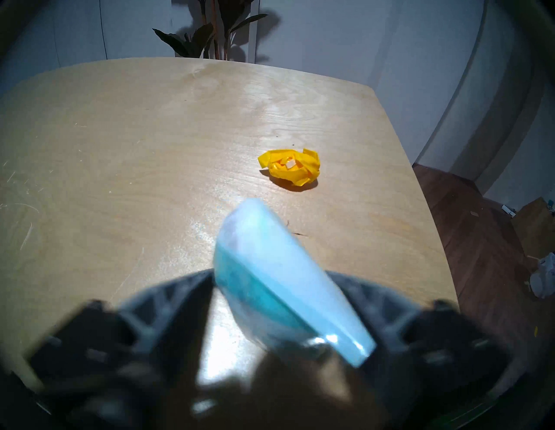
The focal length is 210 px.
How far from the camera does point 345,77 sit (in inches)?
52.01

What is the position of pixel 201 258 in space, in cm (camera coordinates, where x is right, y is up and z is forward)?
(-4.3, -2.7, 12.7)

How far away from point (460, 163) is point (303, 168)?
2146 mm

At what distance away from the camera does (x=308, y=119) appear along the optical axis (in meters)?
0.258

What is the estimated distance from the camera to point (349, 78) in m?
1.320

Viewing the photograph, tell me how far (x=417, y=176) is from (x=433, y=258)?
5.753 feet

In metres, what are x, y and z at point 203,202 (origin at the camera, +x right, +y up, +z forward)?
(-0.051, 0.009, 0.155)

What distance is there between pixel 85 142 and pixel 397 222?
0.313m

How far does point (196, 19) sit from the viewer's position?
40.83 inches

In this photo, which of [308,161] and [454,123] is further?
[454,123]

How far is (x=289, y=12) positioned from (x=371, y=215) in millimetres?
1544

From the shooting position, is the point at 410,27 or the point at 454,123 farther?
the point at 454,123

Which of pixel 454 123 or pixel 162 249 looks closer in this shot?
pixel 162 249

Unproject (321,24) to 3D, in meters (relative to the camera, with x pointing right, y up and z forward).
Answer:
(0.301, 1.158, 1.113)

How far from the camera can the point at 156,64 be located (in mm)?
371

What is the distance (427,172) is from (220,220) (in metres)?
1.980

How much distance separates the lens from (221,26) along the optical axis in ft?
3.351

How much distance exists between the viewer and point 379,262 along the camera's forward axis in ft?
0.447

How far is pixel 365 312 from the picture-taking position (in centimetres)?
7.6

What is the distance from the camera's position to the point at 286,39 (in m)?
1.219

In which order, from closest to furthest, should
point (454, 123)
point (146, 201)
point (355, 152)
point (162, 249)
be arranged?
point (162, 249) < point (146, 201) < point (355, 152) < point (454, 123)

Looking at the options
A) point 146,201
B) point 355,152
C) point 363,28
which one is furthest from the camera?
point 363,28

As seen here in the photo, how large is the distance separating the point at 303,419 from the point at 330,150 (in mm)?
217
